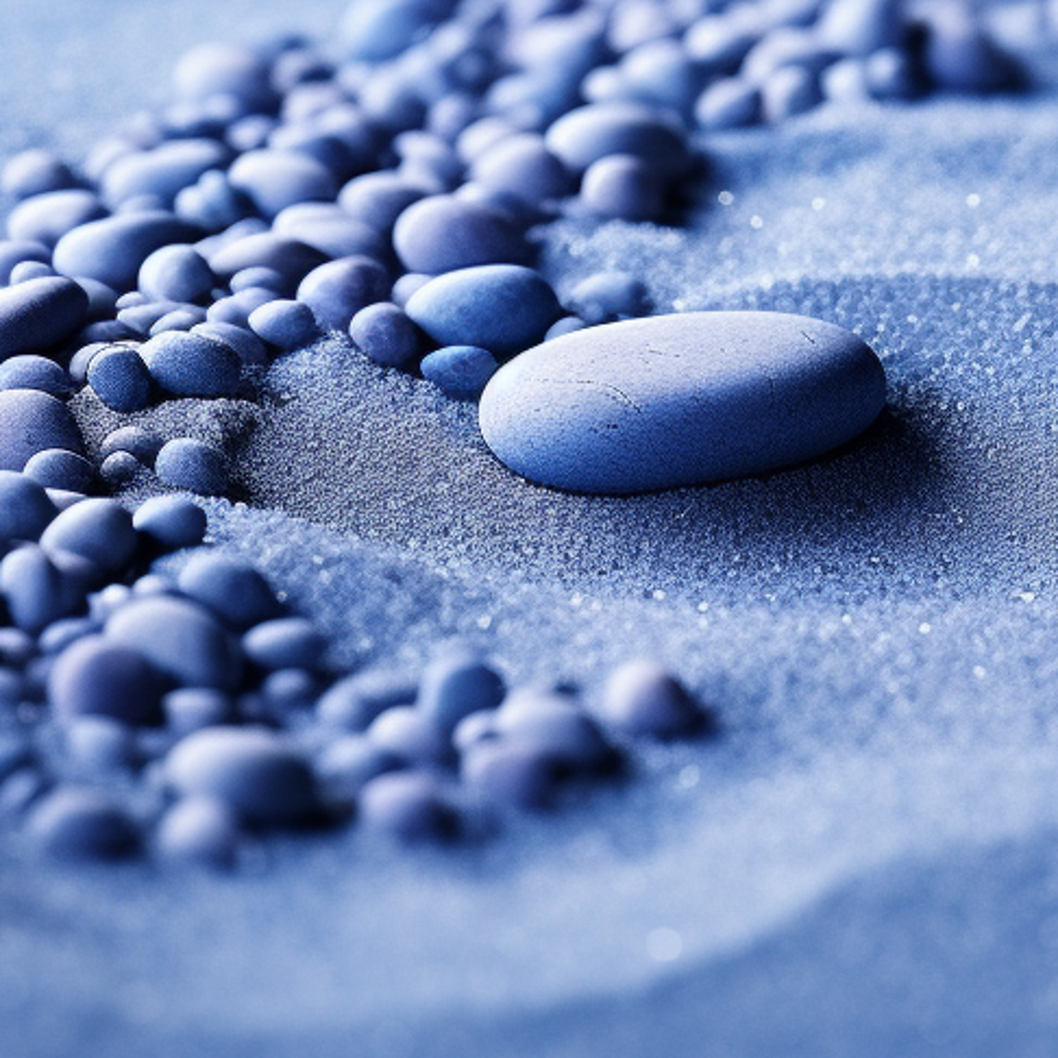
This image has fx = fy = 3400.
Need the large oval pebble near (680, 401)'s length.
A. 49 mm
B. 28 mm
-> A.
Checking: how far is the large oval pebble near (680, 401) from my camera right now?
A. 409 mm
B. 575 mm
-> A.
